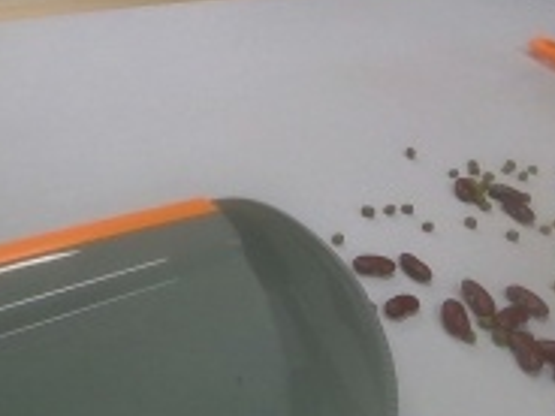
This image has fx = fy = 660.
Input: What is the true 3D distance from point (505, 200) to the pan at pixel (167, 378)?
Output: About 19.2 cm.
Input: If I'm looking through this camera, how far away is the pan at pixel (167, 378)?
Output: About 19.5 cm.
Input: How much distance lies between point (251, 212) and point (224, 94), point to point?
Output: About 13.4 cm.
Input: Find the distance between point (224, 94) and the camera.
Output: About 36.2 cm.
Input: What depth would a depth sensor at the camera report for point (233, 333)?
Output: About 21.5 cm.
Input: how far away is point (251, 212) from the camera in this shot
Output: About 24.7 cm.
